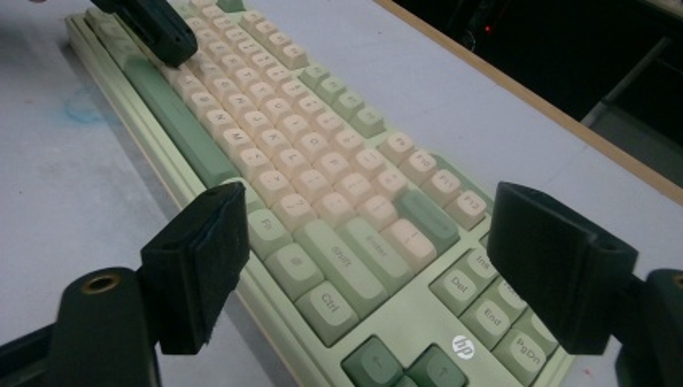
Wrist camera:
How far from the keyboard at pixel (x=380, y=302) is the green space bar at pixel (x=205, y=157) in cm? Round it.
11cm
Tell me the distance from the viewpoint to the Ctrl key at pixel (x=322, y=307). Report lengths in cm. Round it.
14cm
